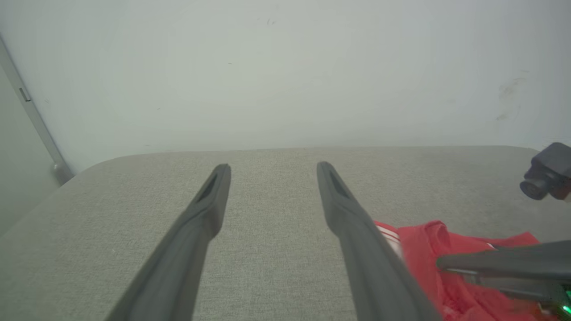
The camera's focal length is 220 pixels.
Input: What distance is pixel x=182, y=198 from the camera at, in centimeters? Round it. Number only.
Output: 33
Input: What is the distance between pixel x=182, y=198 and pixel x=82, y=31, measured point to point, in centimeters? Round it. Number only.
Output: 52
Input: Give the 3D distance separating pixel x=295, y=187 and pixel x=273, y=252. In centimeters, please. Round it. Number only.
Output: 12
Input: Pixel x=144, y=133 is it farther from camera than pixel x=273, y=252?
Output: Yes
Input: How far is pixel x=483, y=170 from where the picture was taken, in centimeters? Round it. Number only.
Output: 40
